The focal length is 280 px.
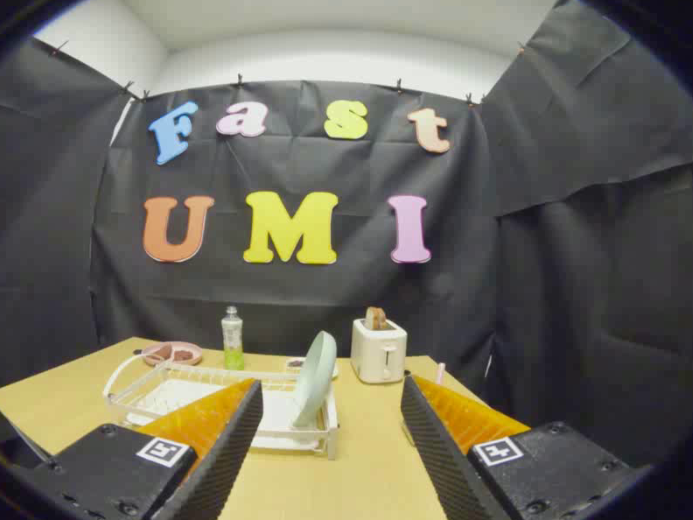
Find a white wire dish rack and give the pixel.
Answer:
(188, 392)

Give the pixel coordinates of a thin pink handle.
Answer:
(439, 374)

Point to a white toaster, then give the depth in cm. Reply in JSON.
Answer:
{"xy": [380, 351], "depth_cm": 72.5}

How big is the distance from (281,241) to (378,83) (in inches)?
40.89

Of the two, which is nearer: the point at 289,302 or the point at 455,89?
the point at 289,302

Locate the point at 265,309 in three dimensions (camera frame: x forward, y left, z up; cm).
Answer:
(101.3, 30.3, -21.1)

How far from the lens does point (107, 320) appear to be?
859 mm

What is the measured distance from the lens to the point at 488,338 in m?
1.10

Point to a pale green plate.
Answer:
[316, 376]

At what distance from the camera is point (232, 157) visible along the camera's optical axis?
1.04 m

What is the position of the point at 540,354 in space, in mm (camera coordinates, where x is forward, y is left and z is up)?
(762, -690, -372)

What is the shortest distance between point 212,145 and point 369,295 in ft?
3.25

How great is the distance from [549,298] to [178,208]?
1452mm

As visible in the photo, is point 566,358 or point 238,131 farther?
point 238,131

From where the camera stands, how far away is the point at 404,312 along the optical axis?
108.5 centimetres

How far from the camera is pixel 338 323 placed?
1046mm

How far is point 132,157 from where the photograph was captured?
94.8 centimetres

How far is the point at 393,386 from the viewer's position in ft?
2.33

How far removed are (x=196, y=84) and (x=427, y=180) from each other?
4.377 ft

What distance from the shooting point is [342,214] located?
3.584ft

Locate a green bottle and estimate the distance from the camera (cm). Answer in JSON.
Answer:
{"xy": [231, 340], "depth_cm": 74.4}

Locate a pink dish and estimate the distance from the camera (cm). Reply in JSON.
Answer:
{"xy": [175, 348], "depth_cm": 78.5}

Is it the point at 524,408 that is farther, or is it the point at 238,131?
the point at 238,131
